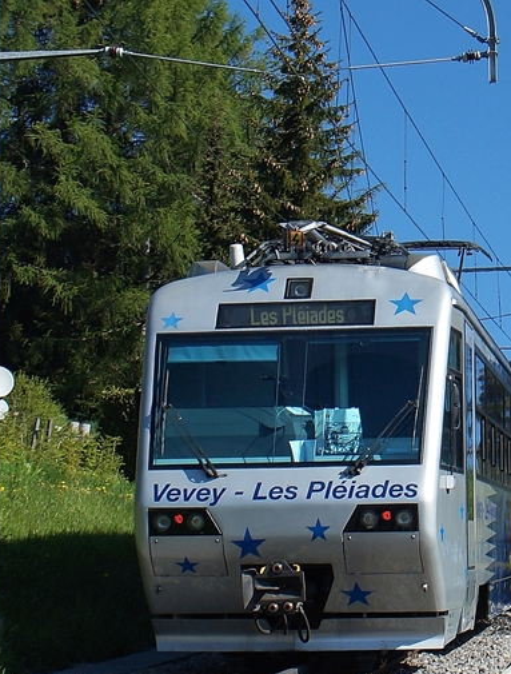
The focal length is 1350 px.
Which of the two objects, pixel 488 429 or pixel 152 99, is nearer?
pixel 488 429

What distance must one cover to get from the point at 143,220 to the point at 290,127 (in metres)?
8.54

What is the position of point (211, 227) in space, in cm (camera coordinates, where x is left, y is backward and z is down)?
(145, -4436, -360)

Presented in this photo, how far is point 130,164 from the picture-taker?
44.0 m

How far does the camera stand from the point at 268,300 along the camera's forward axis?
11678 mm

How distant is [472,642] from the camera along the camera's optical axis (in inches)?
645

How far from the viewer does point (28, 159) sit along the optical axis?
4324 centimetres

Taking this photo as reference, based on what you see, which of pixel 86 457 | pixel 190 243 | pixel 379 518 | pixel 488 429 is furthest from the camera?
pixel 190 243

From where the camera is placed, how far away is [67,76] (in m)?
43.3

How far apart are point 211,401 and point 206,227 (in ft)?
112

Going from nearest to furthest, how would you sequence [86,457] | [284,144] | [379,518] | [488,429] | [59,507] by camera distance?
[379,518] < [488,429] < [59,507] < [86,457] < [284,144]

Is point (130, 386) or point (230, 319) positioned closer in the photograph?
point (230, 319)

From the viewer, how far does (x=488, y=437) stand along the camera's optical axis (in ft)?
48.0

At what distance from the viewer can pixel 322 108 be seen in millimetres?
36889

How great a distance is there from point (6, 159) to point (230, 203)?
25.9ft

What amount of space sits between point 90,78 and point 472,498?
32.1m

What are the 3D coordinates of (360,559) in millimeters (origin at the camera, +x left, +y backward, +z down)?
(-849, -10856, 1792)

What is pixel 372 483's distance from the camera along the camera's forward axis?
10.8 metres

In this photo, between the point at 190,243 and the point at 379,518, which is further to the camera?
the point at 190,243

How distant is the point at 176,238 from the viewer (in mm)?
43768

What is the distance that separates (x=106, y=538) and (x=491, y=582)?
5992mm

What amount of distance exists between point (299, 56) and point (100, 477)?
15.3m

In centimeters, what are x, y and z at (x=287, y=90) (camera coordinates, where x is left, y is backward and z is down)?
(-87, -3669, -674)
